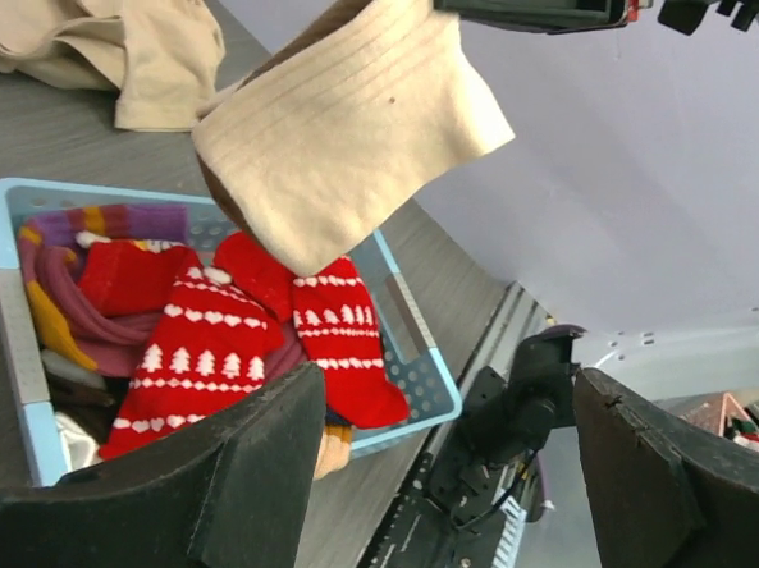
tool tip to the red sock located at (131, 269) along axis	6.6 inches
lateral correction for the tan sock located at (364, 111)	left
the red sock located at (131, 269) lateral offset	left: 8.3 inches
